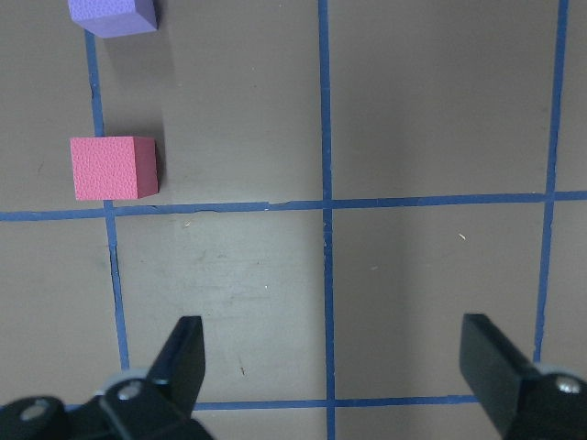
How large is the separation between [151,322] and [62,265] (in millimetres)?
118

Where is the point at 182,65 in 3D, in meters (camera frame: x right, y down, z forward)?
(-0.122, -0.158, 0.443)

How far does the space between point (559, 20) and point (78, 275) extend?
579mm

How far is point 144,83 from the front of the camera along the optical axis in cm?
44.6

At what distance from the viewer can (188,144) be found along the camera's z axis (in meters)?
0.46

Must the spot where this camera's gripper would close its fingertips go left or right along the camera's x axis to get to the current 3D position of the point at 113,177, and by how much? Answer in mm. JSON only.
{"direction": "left", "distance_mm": 188}

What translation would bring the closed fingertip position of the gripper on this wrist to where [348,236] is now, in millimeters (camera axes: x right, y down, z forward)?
(41, -18, 314)

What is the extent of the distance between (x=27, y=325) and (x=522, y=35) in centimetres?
62.9

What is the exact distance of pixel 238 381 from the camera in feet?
1.66

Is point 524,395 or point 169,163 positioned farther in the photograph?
point 169,163

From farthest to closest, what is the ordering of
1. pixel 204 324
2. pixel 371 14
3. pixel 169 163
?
pixel 204 324, pixel 169 163, pixel 371 14

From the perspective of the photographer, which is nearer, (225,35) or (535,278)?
(225,35)

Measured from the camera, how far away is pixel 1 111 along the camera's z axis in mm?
453

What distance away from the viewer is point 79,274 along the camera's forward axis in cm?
48.4

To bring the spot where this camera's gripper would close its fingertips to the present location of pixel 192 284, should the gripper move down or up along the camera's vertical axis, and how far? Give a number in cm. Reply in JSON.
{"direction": "down", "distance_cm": 3.6}

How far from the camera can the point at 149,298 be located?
488 mm

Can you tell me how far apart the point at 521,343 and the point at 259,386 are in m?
0.31

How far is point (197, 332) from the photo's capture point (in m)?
0.14

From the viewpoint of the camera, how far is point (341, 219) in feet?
1.54

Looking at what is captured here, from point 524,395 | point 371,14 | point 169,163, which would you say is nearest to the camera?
point 524,395

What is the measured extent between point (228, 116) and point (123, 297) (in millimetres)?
237

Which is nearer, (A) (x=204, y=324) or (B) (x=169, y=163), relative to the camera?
(B) (x=169, y=163)

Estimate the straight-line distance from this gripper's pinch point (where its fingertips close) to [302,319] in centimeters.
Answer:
34.1

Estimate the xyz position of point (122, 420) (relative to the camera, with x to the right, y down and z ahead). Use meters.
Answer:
(-0.037, 0.042, 0.089)

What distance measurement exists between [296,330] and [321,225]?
0.412ft

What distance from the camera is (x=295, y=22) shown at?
43.4 centimetres

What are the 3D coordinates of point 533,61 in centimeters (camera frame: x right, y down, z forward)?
(23.9, -16.1, 43.9)
